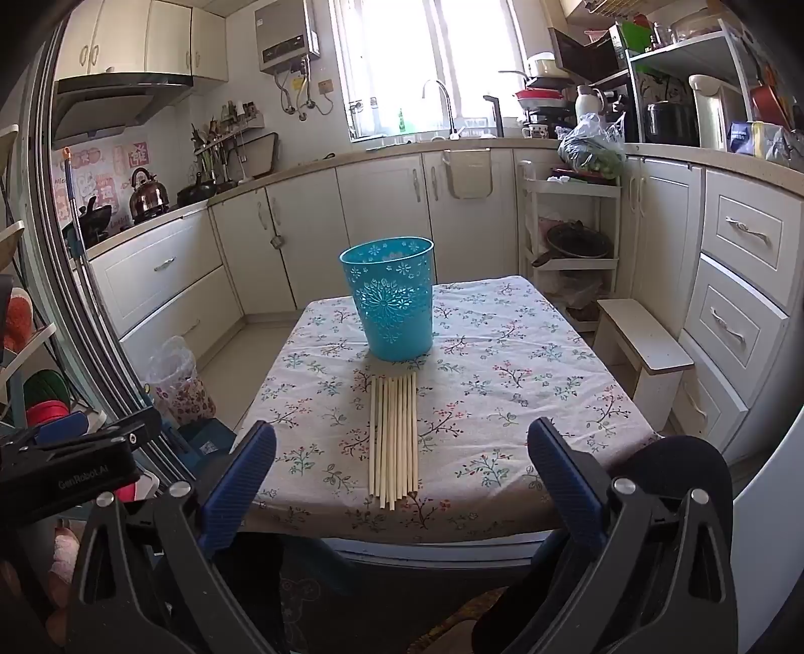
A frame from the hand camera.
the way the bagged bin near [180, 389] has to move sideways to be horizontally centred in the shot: right.
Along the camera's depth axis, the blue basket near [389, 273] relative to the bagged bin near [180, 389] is closer.
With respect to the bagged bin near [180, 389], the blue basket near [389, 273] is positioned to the right in the frame.
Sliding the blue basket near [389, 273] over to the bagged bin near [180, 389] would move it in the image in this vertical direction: down.
